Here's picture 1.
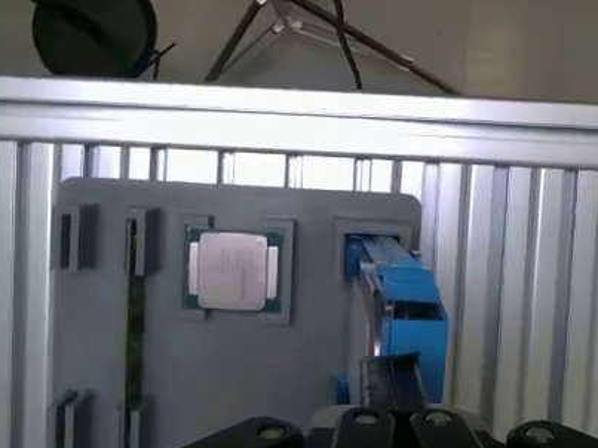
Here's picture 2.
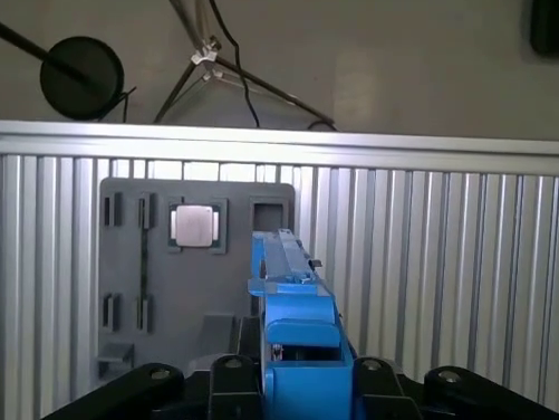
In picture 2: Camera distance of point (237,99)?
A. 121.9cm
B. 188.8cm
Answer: A
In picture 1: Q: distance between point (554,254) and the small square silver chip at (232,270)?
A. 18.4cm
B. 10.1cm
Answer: A
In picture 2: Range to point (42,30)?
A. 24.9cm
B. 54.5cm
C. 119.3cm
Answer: C
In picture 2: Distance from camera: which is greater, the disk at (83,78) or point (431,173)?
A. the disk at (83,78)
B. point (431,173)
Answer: A
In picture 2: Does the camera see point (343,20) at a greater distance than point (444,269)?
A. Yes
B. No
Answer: A
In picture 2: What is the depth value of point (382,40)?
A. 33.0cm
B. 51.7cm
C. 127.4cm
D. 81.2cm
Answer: C
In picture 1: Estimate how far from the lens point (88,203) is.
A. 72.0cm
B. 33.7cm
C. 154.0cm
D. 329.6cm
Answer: B
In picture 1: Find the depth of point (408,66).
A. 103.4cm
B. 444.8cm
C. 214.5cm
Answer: A
